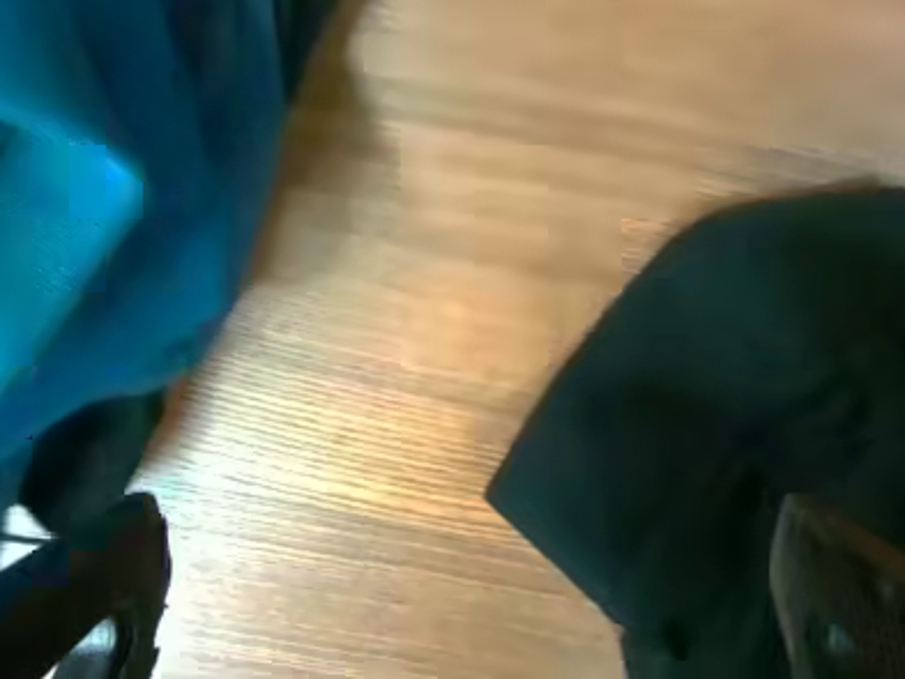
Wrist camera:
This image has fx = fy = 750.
Q1. To move the cloth at pixel (26, 33) away from the middle of the image, do I slide it left or right?
(A) right
(B) left
A1. (B)

Q2. If the robot was trying to centre the garment at pixel (788, 367), did its aim overshoot to the left?
(A) no
(B) yes
A2. (B)

Q3. Rotate the picture 90 degrees anticlockwise: which edge, top or bottom, is the garment at pixel (788, 367) now closer to?
(A) bottom
(B) top
A3. (B)

Q4. Imagine wiping the image blank with a sideways stroke beginning at the right border. Does the cloth at pixel (26, 33) vanish ahead of the centre point?
(A) yes
(B) no
A4. (B)

